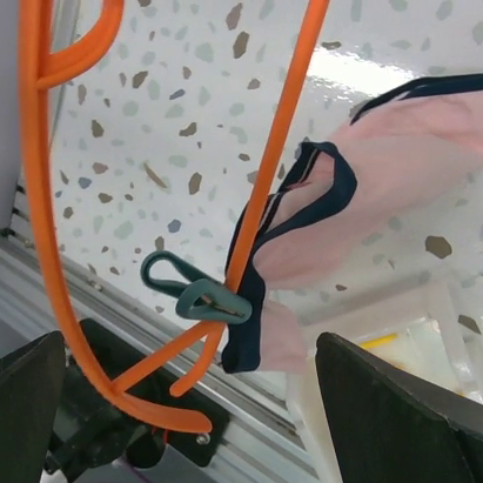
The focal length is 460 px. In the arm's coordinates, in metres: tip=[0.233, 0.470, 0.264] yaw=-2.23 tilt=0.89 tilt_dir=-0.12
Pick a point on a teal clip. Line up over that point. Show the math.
Teal clip: pixel (196, 294)
Spot straight below the gripper: (363, 272)
Offset right in the image: about -0.017 m
Offset up in the image: about 0.010 m (measured in the arm's xy plane; from this camera angle, the point appears below the landing spot)
Image right, in the arm's axes = (cos(yaw), sin(yaw)) = (cos(-2.23), sin(-2.23)) = (-0.612, -0.790)
Image up, in the arm's axes = (-sin(yaw), cos(yaw)) = (0.790, -0.612)
Move = offset right * image right + offset up * image up = -0.017 * (-0.612, -0.790) + 0.010 * (0.790, -0.612) = (0.018, 0.007) m
Goal = tip + move = (0.233, 0.470) + (0.018, 0.007) = (0.251, 0.477) m
Length of the move = sqrt(0.018^2 + 0.007^2) = 0.019 m
Lined up to begin with (within 0.02 m)? 0.019 < 0.02, so yes
